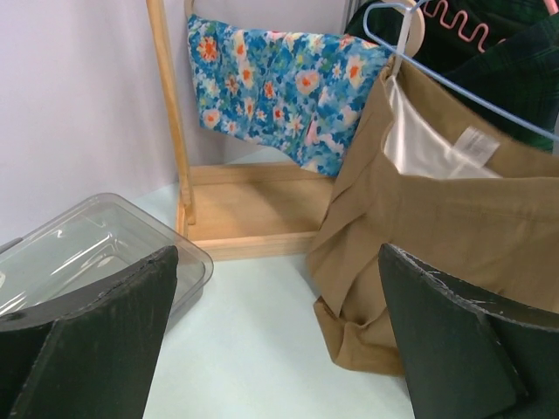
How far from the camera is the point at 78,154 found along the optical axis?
0.62 meters

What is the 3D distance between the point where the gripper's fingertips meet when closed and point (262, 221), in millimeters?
587

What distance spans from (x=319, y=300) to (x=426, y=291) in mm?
531

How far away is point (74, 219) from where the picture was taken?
62.0cm

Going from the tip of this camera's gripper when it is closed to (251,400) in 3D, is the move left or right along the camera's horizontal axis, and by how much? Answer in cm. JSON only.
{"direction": "left", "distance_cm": 4.4}

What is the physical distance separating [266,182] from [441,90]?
0.47 metres

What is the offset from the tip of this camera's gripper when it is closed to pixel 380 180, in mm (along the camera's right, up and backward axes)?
(118, 56, -256)

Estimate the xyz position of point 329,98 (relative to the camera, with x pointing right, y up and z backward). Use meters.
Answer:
(0.064, 0.155, -0.462)

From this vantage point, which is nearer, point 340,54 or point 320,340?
point 340,54

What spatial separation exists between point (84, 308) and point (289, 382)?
1.624 feet

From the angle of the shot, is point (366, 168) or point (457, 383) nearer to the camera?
point (457, 383)

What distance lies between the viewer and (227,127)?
63.4 cm

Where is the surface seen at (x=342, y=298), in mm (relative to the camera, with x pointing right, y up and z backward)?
(97, -139, -550)

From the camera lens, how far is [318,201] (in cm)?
78.9

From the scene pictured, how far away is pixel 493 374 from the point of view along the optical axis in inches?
2.75

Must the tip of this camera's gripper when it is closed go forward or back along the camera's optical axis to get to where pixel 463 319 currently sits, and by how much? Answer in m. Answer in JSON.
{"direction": "back", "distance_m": 0.069}

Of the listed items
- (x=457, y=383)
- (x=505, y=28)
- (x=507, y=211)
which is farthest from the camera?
(x=505, y=28)

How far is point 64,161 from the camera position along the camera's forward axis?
616mm

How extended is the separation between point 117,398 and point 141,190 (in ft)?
2.37

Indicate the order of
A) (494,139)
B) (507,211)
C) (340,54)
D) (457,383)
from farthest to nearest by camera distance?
(340,54), (494,139), (507,211), (457,383)

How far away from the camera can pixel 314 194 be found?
80.5 cm

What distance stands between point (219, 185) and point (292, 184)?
172 millimetres

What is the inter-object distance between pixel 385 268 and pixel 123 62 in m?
0.61

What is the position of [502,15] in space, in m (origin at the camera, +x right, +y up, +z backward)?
(0.327, 0.293, -0.502)

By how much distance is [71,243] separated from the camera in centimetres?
61.9

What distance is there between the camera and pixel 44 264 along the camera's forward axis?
1.940 feet

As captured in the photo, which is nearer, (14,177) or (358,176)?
(358,176)
